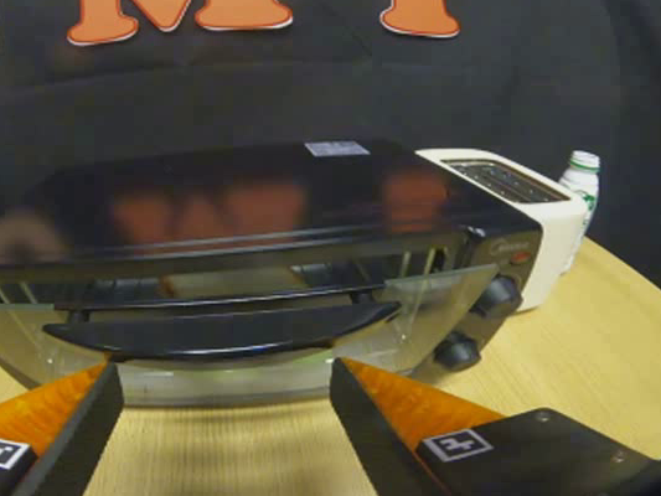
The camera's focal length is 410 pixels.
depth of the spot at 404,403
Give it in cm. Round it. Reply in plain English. The estimated depth of the spot at 404,403 from the camera is 12 centimeters.
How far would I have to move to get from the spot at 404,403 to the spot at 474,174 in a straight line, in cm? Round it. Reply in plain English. Between the spot at 404,403 and the spot at 474,174, the distance is 39 centimeters.
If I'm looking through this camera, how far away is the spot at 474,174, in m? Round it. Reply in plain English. Measured from the camera, the spot at 474,174 is 0.45 meters away.
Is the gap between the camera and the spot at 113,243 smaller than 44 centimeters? yep
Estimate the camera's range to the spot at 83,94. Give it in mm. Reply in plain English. The camera is separated from the spot at 83,94 by 557 millimeters.
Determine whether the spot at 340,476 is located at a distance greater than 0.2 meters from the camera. yep
